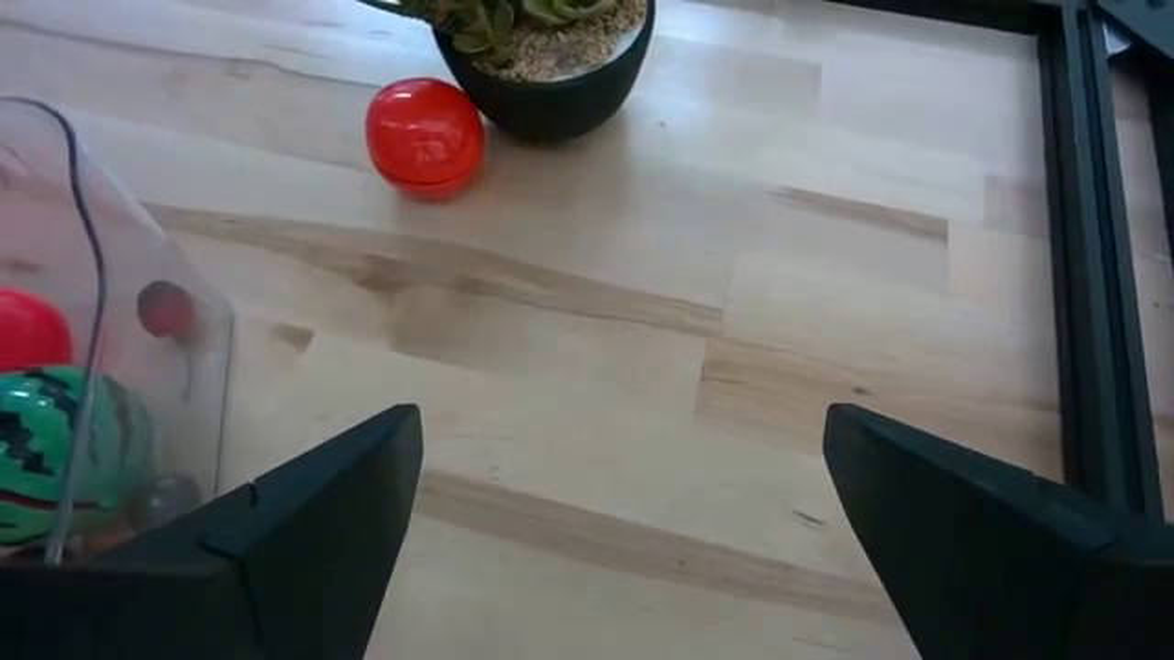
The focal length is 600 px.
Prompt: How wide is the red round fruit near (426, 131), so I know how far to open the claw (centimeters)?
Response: 5.2cm.

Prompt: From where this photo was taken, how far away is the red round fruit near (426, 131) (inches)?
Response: 10.5in.

